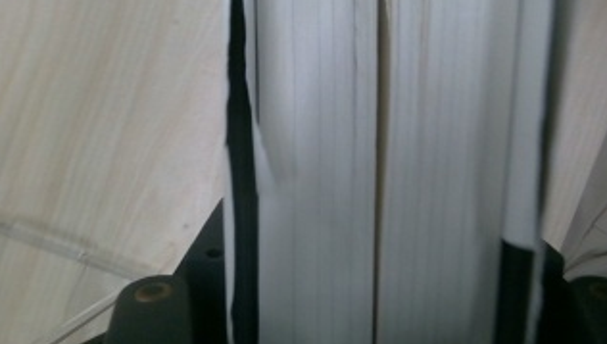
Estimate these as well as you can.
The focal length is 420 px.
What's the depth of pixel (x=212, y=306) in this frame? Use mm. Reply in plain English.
74 mm from the camera.
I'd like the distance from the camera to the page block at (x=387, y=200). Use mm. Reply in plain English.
Around 63 mm.
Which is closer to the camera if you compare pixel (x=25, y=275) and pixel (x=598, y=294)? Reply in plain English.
Pixel (x=598, y=294) is in front.
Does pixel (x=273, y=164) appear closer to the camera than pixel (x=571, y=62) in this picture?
yes
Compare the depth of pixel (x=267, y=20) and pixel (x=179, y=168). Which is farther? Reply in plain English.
Pixel (x=179, y=168) is more distant.
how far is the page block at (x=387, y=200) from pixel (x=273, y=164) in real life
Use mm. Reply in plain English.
I'd say 18 mm.
